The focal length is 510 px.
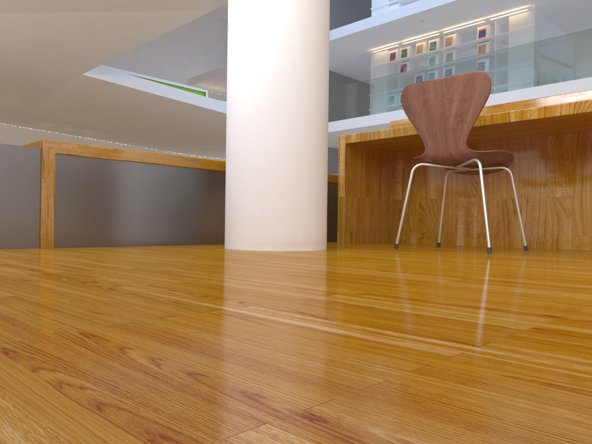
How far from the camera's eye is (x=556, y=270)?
121cm

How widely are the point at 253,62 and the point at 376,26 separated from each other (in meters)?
9.24

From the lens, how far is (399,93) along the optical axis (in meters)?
10.1

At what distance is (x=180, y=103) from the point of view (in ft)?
32.1

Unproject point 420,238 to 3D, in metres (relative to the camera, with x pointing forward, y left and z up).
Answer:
(3.00, -0.73, -0.10)

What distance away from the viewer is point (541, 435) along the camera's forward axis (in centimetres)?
25

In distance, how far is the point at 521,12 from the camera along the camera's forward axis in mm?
9513

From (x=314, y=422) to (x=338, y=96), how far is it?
11319 millimetres

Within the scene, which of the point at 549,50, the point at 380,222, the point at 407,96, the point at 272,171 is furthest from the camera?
the point at 549,50

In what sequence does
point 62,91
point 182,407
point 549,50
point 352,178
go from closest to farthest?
1. point 182,407
2. point 352,178
3. point 549,50
4. point 62,91

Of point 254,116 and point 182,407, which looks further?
point 254,116

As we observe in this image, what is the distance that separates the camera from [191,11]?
20.9ft

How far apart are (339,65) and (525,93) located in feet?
18.7

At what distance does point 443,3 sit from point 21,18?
273 inches

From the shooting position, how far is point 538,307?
644 mm

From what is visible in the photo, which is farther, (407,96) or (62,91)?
(62,91)

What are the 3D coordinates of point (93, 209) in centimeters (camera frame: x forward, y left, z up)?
(208, 82, 5)

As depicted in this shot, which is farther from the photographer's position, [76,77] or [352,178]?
[76,77]

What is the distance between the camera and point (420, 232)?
3.00 metres

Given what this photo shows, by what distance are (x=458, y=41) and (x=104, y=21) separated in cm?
715

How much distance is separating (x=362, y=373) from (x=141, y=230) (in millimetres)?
2011

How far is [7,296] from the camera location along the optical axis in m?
0.68

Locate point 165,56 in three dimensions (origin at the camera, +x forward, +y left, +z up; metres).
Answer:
(14.64, 3.72, 4.73)
